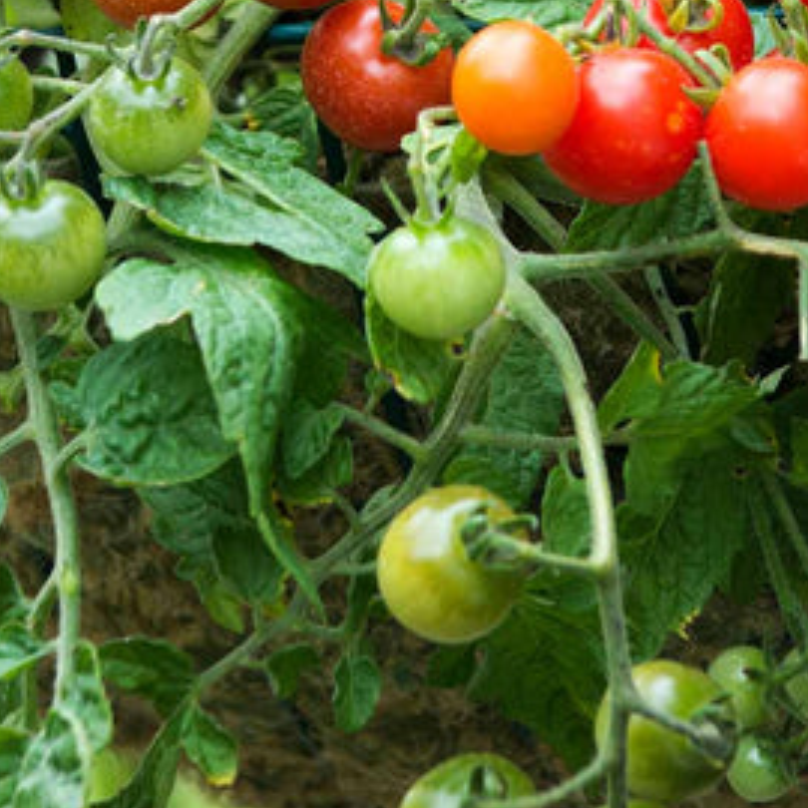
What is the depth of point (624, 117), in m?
1.468
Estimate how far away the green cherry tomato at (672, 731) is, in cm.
150.2
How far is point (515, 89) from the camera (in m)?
1.460
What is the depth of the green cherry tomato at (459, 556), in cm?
144.8
